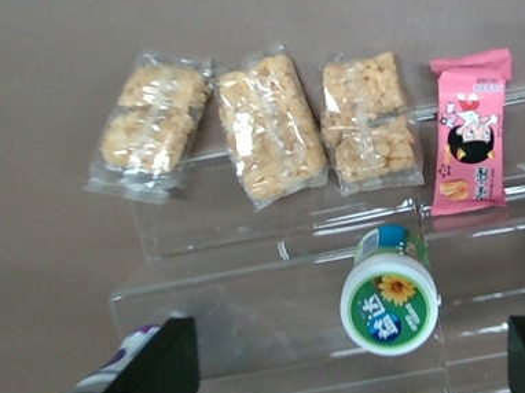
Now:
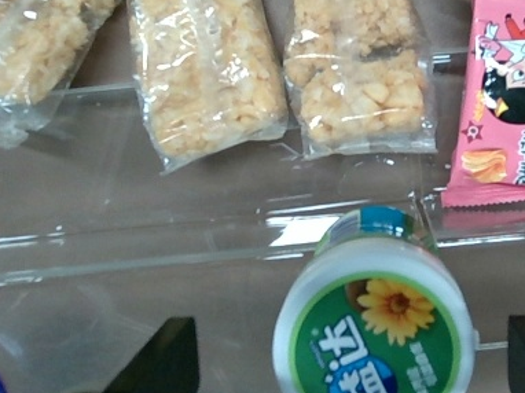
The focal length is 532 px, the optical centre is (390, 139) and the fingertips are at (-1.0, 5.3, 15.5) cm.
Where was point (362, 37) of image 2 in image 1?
[370, 109]
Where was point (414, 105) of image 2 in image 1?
[407, 156]
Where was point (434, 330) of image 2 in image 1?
[416, 297]
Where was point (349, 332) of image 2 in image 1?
[375, 301]
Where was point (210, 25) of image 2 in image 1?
[272, 112]
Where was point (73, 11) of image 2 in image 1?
[184, 111]
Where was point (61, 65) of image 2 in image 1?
[181, 145]
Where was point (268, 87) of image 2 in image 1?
[314, 152]
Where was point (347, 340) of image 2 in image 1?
[374, 305]
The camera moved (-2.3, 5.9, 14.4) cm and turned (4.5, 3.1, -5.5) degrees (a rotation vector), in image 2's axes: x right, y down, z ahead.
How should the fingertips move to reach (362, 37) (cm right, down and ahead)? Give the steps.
In image 1: (370, 109)
Lens distortion: small
Corrected for the turn = (370, 109) rotated by (-4.5, -3.1, 5.5) degrees = (342, 148)
Parallax in y = 148 − 37 = 111 px
Pixels from centre = 148 − 139 = 9 px
Depth = (focal length × move down − pixels from centre × move ahead) ÷ parallax = (532 × 5.9 − 9 × 14.4) ÷ 111 = (3138.8 − 129.6) ÷ 111 = 3009.2 ÷ 111 = 27.1 cm
Right of the camera = (x − centre x) × depth ÷ focal length = (362 − 390) × 27.1 ÷ 532 = -1.4 cm
Down from the camera = (y − centre y) × depth ÷ focal length = (37 − 139) × 27.1 ÷ 532 = -5.2 cm
Offset = (right, down, depth) − fingertips = (-1.4, -5.2, 27.1) − (-1.0, 5.3, 15.5) = (-0.4, -10.5, 11.6) cm
If I closed now, would that point be between the fingertips? no
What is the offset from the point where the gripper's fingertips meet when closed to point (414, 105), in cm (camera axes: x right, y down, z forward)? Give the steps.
In image 1: (407, 156)
Lens distortion: small
Corrected for the turn = (407, 156) rotated by (-4.5, -3.1, 5.5) degrees = (375, 198)
Parallax in y = 198 − 105 = 93 px
Pixels from centre = 198 − 139 = 59 px
Depth = (focal length × move down − pixels from centre × move ahead) ÷ parallax = (532 × 5.9 − 59 × 14.4) ÷ 93 = (3138.8 − 849.6) ÷ 93 = 2289.2 ÷ 93 = 24.6 cm
Right of the camera = (x − centre x) × depth ÷ focal length = (414 − 390) × 24.6 ÷ 532 = 1.1 cm
Down from the camera = (y − centre y) × depth ÷ focal length = (105 − 139) × 24.6 ÷ 532 = -1.6 cm
Offset = (right, down, depth) − fingertips = (1.1, -1.6, 24.6) − (-1.0, 5.3, 15.5) = (2.1, -6.9, 9.1) cm
If I closed now, would that point be between the fingertips? no
